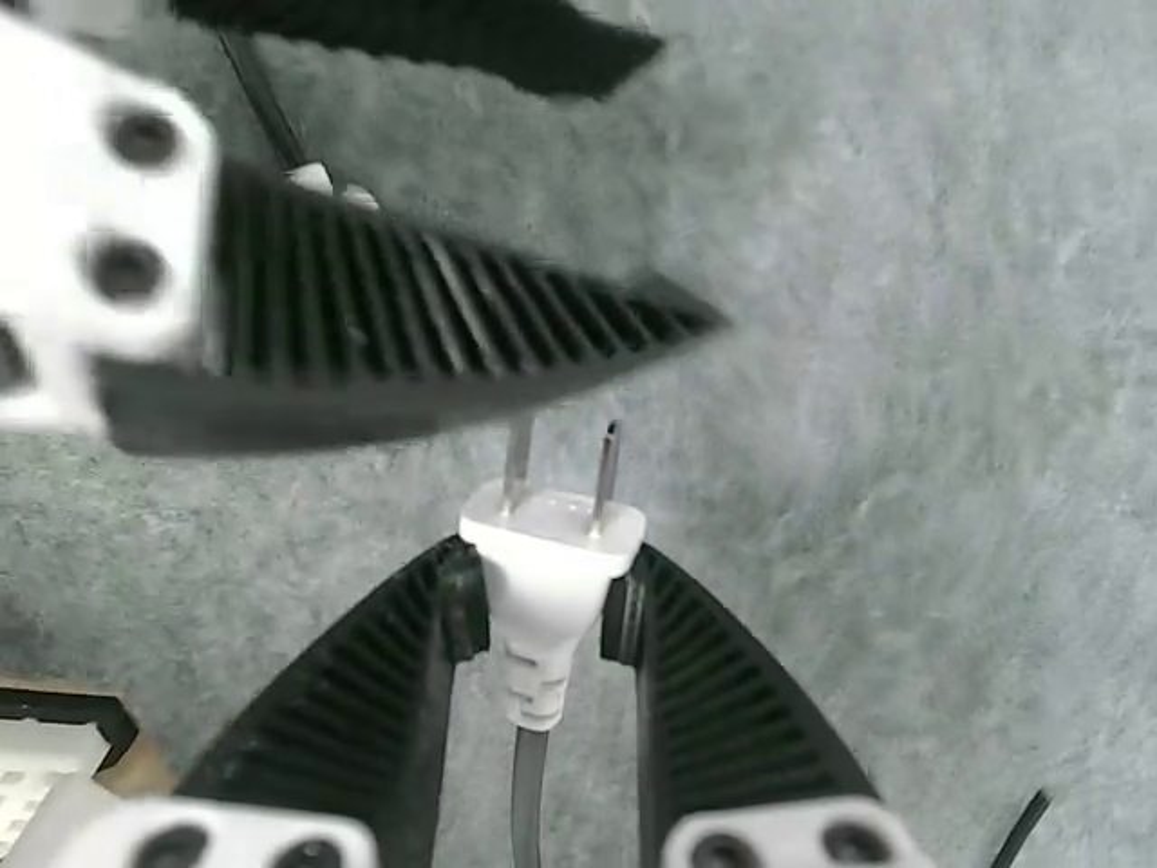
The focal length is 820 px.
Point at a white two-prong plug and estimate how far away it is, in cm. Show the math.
Pixel: (552, 547)
Edge pixels: (460, 524), (605, 593)
Span in the image = sqrt((605 - 460)^2 + (593 - 524)^2) = 161 px
Real span ≈ 2.5 cm
Distance from the camera = focal length * real span / span in the image = 820 * 2.5 / 161 = 12.7 cm
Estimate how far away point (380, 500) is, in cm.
22.9
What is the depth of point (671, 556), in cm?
24.9
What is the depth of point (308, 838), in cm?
7.5
